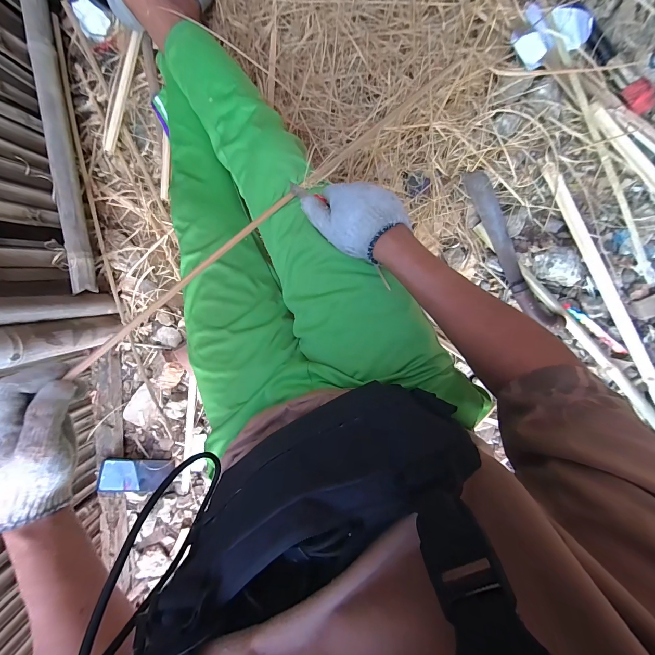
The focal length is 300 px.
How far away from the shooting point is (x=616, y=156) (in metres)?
0.651

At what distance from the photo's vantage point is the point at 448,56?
1.958 ft

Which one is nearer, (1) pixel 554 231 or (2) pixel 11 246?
(2) pixel 11 246

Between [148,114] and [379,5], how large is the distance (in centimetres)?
54.6

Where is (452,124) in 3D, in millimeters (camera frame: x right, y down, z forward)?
(264, -430, 636)

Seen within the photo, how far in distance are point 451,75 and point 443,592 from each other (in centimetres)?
81.2

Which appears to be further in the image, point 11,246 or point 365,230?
point 11,246

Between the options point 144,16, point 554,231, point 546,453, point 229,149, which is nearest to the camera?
point 546,453

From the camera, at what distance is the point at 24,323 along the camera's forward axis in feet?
1.826

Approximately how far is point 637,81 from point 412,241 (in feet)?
2.328

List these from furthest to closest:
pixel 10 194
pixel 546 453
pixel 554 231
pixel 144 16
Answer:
pixel 554 231, pixel 10 194, pixel 144 16, pixel 546 453

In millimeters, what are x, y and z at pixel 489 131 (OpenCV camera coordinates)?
(348, -423, 648)

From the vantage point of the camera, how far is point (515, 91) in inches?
24.81

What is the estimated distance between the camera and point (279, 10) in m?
0.602

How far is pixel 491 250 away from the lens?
69.0cm

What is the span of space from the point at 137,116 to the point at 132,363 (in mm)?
594

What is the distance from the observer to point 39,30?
60.4 cm

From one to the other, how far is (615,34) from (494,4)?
0.286 m

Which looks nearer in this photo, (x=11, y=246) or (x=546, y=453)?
(x=546, y=453)

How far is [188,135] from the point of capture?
0.542 meters

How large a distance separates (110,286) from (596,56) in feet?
3.901

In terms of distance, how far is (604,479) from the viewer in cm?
20.4

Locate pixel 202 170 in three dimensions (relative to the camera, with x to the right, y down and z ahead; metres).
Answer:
(-0.220, -0.278, 0.530)
